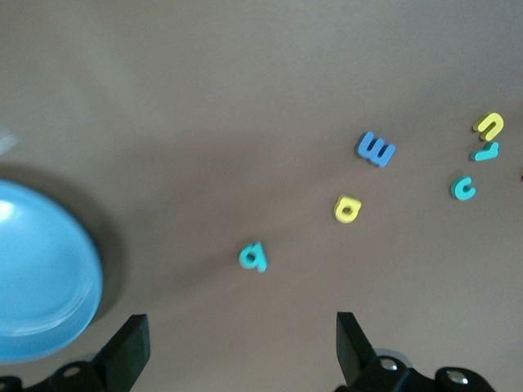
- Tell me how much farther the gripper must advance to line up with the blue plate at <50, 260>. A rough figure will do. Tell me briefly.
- Estimated 154 millimetres.
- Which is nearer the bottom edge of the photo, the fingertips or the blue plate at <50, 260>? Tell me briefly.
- The fingertips are closer to the bottom edge than the blue plate at <50, 260>.
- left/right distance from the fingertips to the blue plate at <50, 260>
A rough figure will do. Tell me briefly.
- My estimate is 207 millimetres left.
